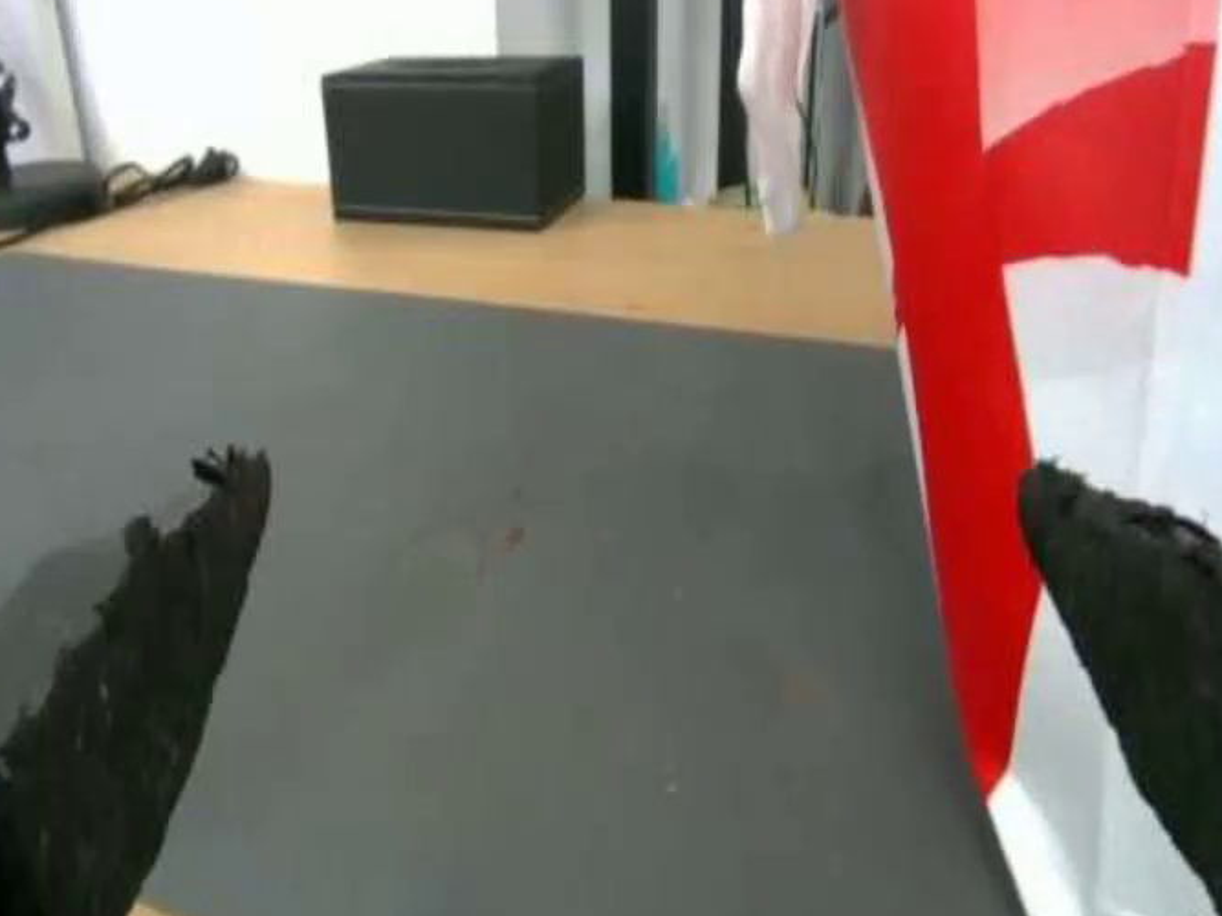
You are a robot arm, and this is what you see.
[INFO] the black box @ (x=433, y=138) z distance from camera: 0.76 metres
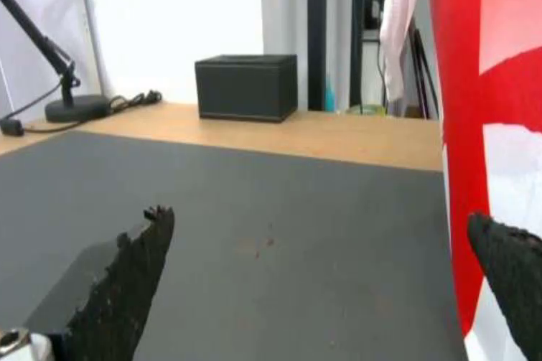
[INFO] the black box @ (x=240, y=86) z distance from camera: 0.76 metres
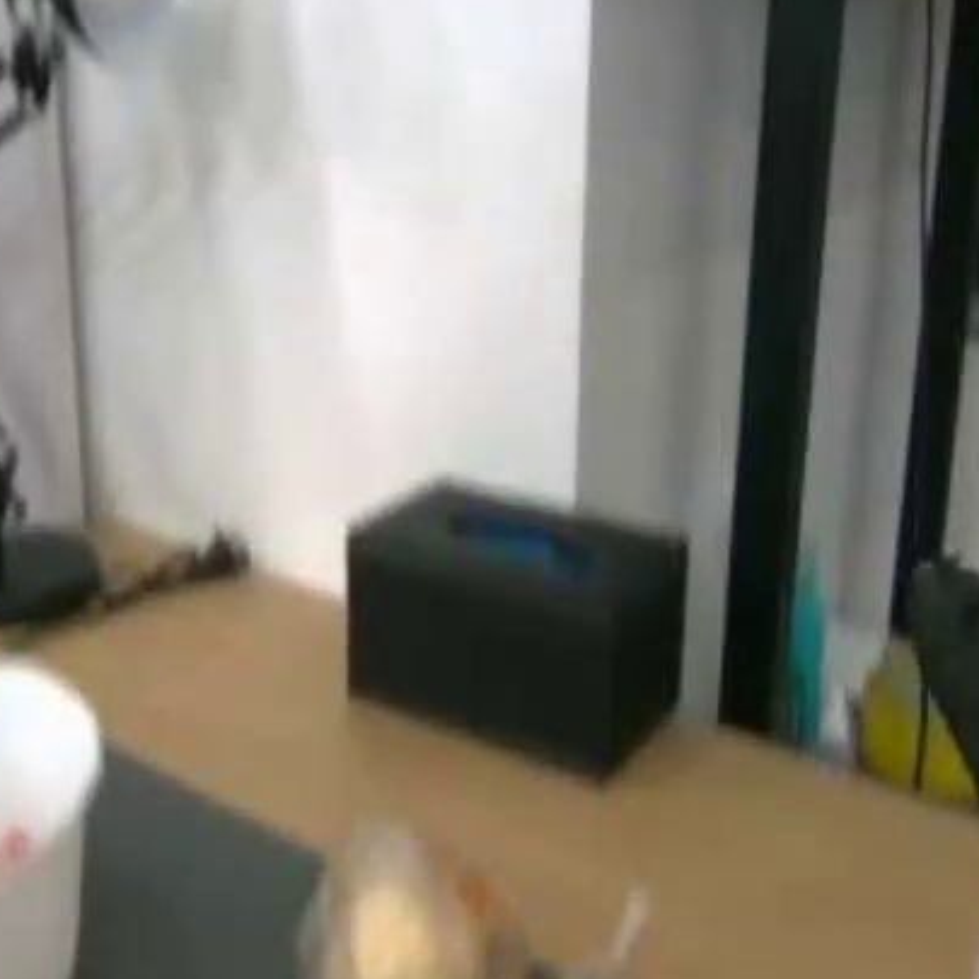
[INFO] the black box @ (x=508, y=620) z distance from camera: 0.76 metres
